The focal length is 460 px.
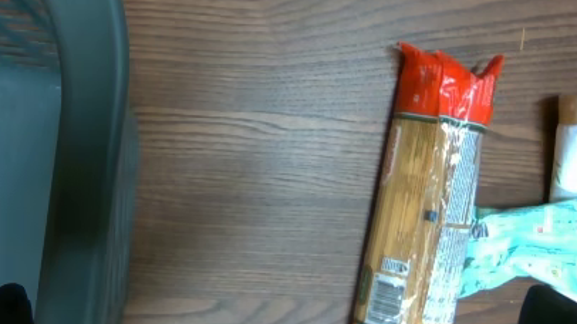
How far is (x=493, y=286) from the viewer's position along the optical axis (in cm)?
40.4

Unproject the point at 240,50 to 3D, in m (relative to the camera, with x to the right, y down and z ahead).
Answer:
(-0.041, -0.096, 0.391)

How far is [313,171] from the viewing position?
404mm

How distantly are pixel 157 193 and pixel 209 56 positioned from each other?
125mm

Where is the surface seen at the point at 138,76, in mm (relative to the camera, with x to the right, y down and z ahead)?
(-126, -73, 381)

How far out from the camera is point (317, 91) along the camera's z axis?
40.1cm

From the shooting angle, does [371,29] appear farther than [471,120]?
Yes

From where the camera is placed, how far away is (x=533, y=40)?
425 mm

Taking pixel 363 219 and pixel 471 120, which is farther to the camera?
pixel 363 219

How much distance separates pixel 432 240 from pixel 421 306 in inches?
2.15

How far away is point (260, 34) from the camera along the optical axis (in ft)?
1.29

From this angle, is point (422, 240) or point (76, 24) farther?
point (422, 240)

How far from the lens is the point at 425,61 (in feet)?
1.25

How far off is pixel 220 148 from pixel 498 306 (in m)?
0.29

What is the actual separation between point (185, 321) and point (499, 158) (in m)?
0.31

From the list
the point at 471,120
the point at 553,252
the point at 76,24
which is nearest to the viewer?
the point at 76,24

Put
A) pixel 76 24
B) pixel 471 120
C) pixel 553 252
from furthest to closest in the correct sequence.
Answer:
pixel 553 252
pixel 471 120
pixel 76 24

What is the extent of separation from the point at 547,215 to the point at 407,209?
12.5 centimetres

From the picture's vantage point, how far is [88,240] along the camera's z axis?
131 millimetres

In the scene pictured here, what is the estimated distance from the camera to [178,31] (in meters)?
0.38

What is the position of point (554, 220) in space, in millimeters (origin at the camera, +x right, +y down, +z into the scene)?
(225, 49, 399)

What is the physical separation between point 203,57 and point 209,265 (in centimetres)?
17.8

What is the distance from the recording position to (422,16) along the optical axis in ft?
1.35
